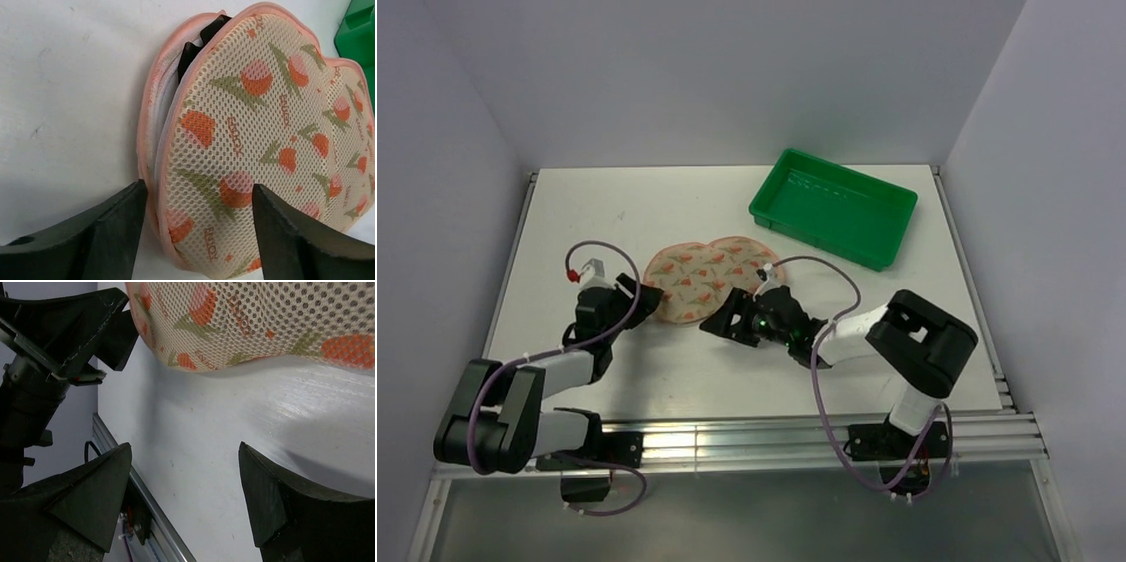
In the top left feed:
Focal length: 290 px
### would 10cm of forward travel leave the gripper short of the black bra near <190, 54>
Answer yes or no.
no

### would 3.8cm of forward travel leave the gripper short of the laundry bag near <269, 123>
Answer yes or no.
yes

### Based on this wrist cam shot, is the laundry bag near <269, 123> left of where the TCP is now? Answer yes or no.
no

